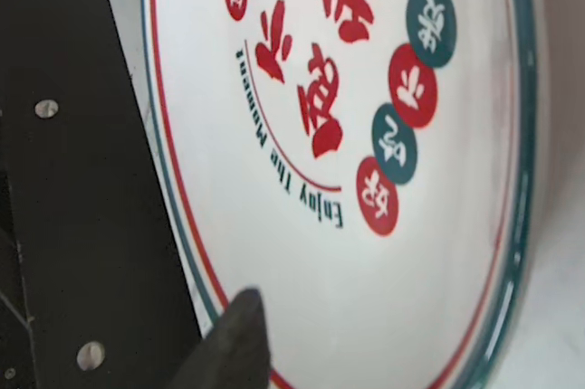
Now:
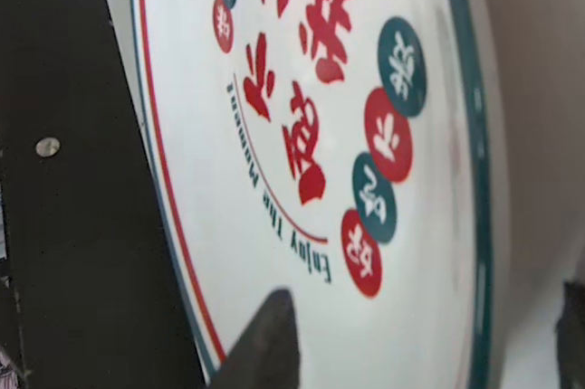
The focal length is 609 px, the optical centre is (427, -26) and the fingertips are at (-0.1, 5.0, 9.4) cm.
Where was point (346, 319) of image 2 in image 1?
[357, 259]
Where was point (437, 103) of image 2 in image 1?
[473, 54]
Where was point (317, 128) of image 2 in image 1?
[336, 85]
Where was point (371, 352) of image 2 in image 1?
[385, 282]
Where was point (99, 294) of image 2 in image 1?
[98, 249]
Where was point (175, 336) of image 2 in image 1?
[174, 291]
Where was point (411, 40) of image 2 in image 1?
out of view
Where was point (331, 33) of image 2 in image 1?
out of view
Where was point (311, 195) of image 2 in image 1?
[326, 148]
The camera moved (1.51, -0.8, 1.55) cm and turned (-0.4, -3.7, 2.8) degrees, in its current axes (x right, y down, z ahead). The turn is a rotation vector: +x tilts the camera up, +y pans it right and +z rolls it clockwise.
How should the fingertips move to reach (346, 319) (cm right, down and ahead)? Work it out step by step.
Same point in image 1: (357, 259)
Lens distortion: small
Without the rotation = (357, 259) rotated by (0.4, 3.7, -2.8) degrees = (411, 255)
Parallax in x = 411 − 346 = 65 px
Pixels from centre = 411 − 427 = -16 px
Depth = (focal length × move right − pixels from centre × move ahead) / parallax = (609 × 1.51 − (-16) × 1.55) / 65 = (919.59 − (-24.8)) / 65 = 944.39 / 65 = 14.5 cm
Right of the camera ≈ -1.9 cm
Down from the camera ≈ 7.7 cm
From the fingertips = (right, down, depth) − fingertips = (-1.9, 7.7, 14.5) − (-0.1, 5.0, 9.4) = (-1.8, 2.7, 5.1) cm
Is that point where the fingertips would close? no
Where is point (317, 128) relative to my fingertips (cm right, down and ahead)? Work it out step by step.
Same point in image 1: (336, 85)
Lens distortion: small
Without the rotation = (336, 85) rotated by (0.4, 3.7, -2.8) degrees = (381, 83)
Parallax in x = 381 − 317 = 64 px
Pixels from centre = 381 − 427 = -46 px
Depth = (focal length × move right − pixels from centre × move ahead) / parallax = (609 × 1.51 − (-46) × 1.55) / 64 = (919.59 − (-71.3)) / 64 = 990.89 / 64 = 15.5 cm
Right of the camera ≈ -2.8 cm
Down from the camera ≈ 3.7 cm
From the fingertips = (right, down, depth) − fingertips = (-2.8, 3.7, 15.5) − (-0.1, 5.0, 9.4) = (-2.7, -1.3, 6.1) cm
Is that point where the fingertips would close? no
